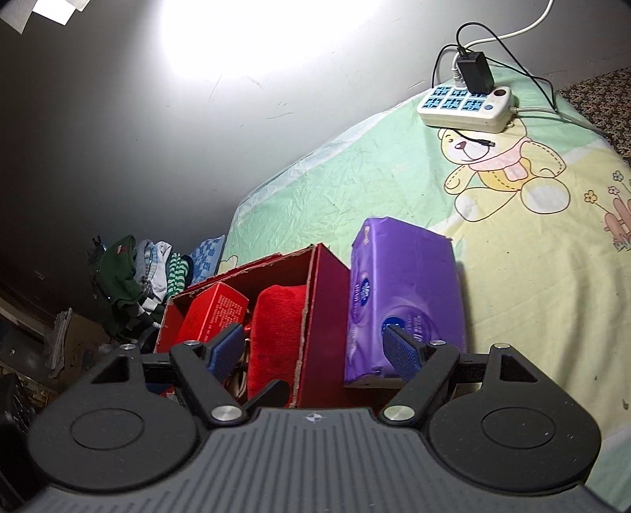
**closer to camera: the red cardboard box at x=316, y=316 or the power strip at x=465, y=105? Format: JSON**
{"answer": "red cardboard box"}

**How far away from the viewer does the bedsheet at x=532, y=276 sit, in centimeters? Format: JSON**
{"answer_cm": 23.4}

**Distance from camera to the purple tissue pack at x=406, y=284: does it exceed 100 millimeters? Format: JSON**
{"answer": true}

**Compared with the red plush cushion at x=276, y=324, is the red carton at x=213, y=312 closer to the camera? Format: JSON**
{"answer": false}

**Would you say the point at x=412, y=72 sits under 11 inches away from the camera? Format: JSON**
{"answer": false}

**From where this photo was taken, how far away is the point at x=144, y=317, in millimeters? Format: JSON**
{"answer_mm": 569}

